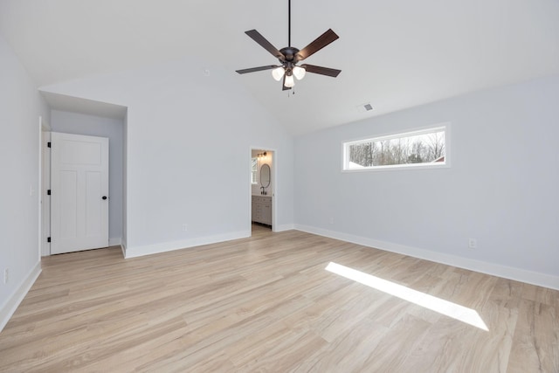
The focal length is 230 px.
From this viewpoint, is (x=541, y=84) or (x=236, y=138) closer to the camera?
(x=541, y=84)

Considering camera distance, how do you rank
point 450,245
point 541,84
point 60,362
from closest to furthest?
point 60,362 → point 541,84 → point 450,245

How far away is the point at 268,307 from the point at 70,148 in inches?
174

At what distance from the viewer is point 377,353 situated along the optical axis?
5.51 feet

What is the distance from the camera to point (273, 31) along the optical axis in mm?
3330

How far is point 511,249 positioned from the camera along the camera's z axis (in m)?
3.02

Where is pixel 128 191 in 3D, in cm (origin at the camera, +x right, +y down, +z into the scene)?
(-253, 9, 382)

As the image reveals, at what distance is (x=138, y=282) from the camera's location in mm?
2855

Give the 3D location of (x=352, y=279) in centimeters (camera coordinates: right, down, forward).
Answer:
(95, 121, 295)

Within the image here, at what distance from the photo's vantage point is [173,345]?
1.74 metres

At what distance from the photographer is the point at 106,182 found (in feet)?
14.3

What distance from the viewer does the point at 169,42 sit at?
3436mm

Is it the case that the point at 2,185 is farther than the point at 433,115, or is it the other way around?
the point at 433,115

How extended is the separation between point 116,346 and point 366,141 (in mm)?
4792

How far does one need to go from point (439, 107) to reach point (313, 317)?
12.1 ft

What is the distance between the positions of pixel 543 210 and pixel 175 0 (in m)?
5.13

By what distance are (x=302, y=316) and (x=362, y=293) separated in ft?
2.85

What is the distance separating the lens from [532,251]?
2873mm

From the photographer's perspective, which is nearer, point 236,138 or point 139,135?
point 139,135

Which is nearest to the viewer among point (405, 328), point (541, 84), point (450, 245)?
point (405, 328)

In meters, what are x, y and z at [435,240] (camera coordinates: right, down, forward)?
(2.53, 0.88, 3.69)

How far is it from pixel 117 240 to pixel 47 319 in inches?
110

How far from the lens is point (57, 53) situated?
2.67m
